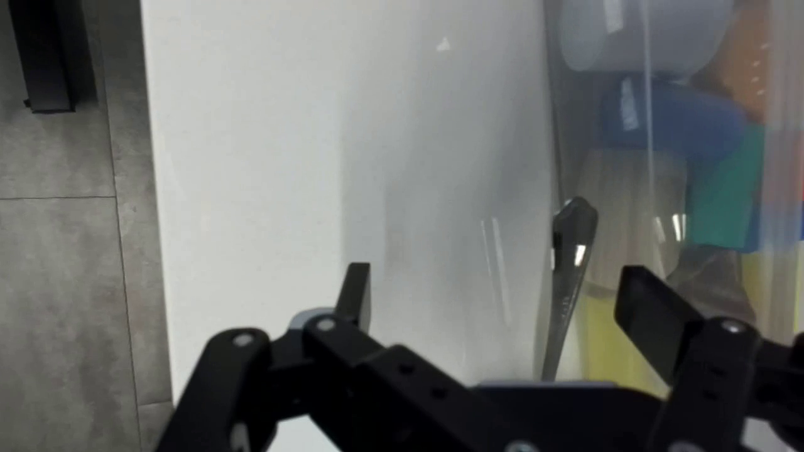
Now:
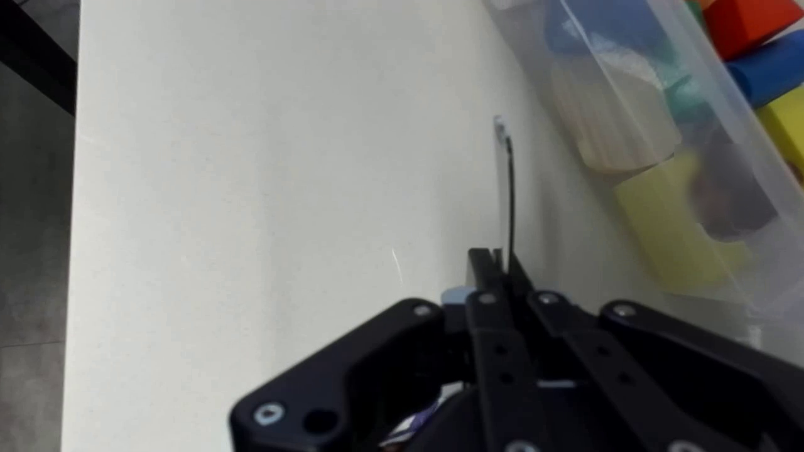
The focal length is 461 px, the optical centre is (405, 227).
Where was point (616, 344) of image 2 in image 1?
on the gripper
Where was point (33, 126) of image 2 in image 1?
out of view
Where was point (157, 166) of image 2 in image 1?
[254, 263]
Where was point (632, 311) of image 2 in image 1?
on the gripper
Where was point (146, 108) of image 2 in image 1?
[238, 191]
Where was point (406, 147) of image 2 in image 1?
[518, 233]
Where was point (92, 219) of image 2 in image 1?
[185, 326]
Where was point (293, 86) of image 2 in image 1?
[408, 162]
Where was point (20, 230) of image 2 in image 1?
out of view
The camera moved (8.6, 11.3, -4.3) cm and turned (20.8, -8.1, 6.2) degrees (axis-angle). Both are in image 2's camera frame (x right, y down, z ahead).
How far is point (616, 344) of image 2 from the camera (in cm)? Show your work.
Match in image 1: it moves with the camera, so can't triangulate
Depth: about 10.0 cm
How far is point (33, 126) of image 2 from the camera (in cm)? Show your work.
Match in image 1: out of view, so can't triangulate
Depth: about 100.8 cm
